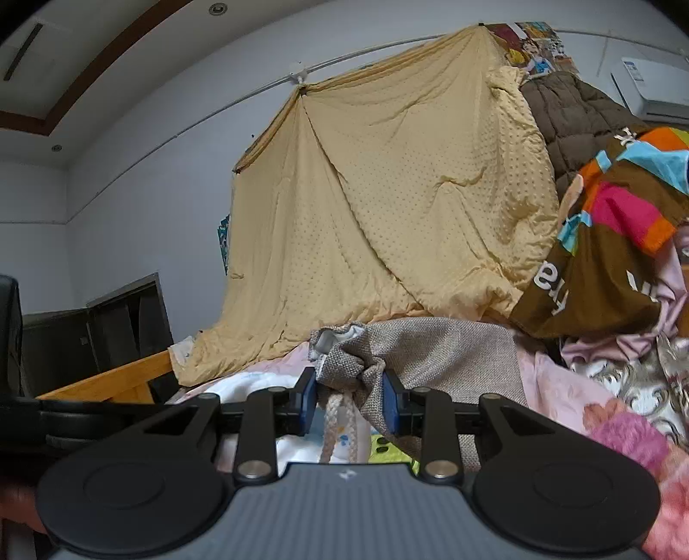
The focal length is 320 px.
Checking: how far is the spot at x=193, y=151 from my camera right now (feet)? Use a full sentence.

The estimated depth of the spot at x=193, y=151 from the camera is 4.6 ft.

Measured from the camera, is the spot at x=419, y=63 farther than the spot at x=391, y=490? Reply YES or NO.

YES

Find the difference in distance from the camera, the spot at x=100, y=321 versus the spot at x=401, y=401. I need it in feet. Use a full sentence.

The extra depth of the spot at x=100, y=321 over the spot at x=401, y=401 is 5.6 ft.

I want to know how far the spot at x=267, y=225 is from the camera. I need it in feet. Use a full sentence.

In camera coordinates, the spot at x=267, y=225 has a depth of 4.0 ft.

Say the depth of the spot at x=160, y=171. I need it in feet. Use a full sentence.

The depth at the spot at x=160, y=171 is 4.8 ft.

